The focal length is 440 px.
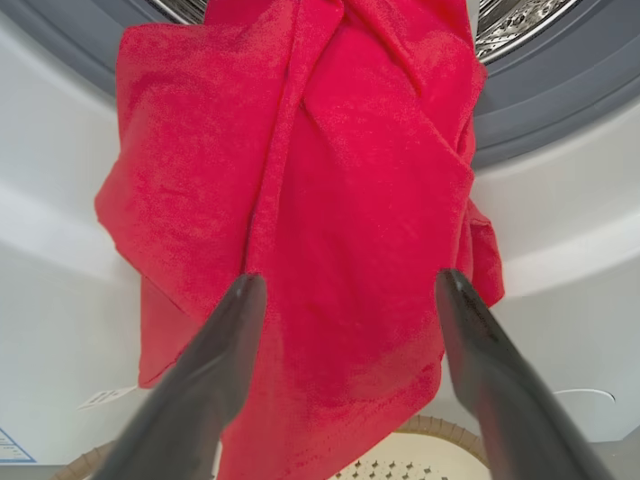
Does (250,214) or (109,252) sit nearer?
(250,214)

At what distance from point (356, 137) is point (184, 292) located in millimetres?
79

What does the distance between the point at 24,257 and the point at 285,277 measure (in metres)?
0.118

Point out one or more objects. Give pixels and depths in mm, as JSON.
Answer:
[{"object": "gasket", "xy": [598, 73], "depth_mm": 154}, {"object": "clothes", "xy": [328, 164], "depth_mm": 154}]

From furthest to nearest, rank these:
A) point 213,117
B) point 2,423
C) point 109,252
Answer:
point 2,423 → point 109,252 → point 213,117

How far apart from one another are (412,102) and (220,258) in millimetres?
86

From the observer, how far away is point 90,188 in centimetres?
19.1

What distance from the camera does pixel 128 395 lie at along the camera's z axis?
28.4 centimetres

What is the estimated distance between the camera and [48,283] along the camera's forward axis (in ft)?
0.679

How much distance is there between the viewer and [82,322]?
0.229 meters

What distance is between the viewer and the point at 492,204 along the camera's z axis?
200mm

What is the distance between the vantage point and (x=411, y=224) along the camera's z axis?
15.2 cm

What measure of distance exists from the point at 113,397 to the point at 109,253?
0.123 metres

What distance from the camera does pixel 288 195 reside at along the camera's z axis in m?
0.157

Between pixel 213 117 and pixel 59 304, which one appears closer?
pixel 213 117

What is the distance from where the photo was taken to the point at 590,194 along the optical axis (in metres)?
0.193

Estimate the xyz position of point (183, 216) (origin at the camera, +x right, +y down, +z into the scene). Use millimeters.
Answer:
(-45, -8, 150)

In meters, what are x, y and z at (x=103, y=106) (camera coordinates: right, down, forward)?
(-0.079, -0.049, 0.165)
